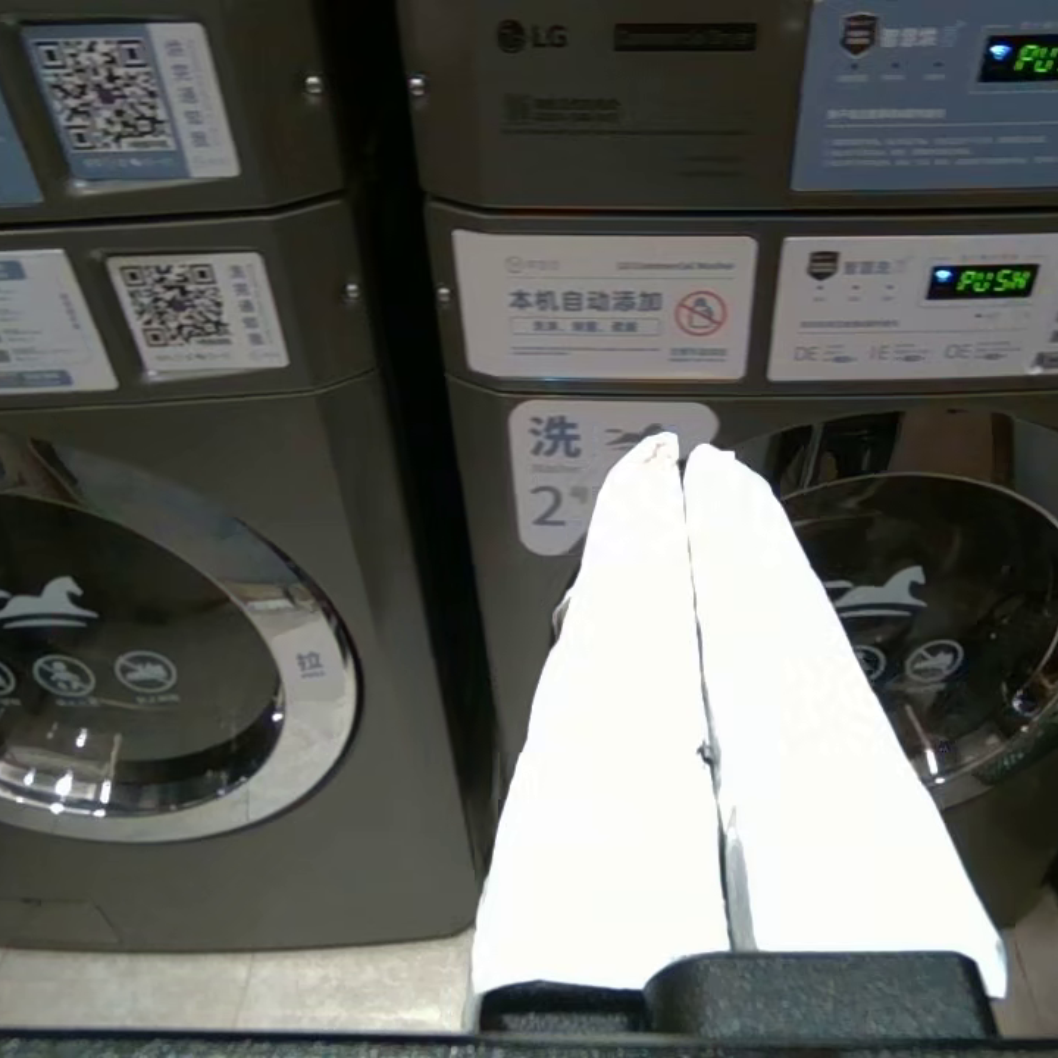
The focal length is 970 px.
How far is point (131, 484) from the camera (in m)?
0.749
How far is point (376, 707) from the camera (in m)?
0.948
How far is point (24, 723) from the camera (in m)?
0.942
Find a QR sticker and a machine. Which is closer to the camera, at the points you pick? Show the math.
QR sticker: pixel (99, 75), depth ~ 54.3 cm
Machine: pixel (1020, 391), depth ~ 68.6 cm
Depths: 54.3 < 68.6
Answer: QR sticker
